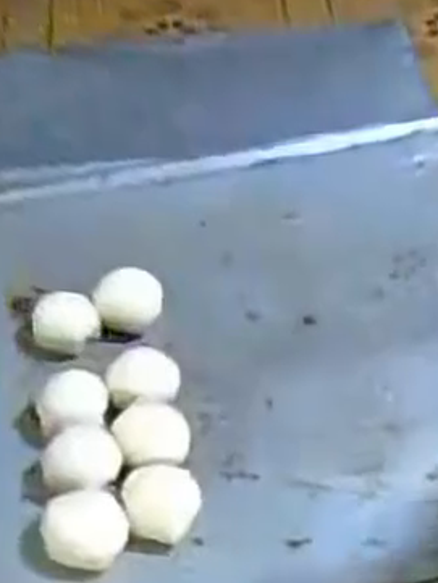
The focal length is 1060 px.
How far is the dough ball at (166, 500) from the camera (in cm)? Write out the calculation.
Opposite edges: (120, 498), (202, 498)
Actual size: about 4.1 cm
Size in pixels = 202 - 120 = 82 px
Depth = focal length * actual size / size in pixels = 1060 * 4.1 / 82 = 53.0 cm
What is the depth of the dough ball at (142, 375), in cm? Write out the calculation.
Opposite edges: (104, 375), (181, 375)
Actual size: about 4.1 cm
Size in pixels = 181 - 104 = 77 px
Depth = focal length * actual size / size in pixels = 1060 * 4.1 / 77 = 56.4 cm
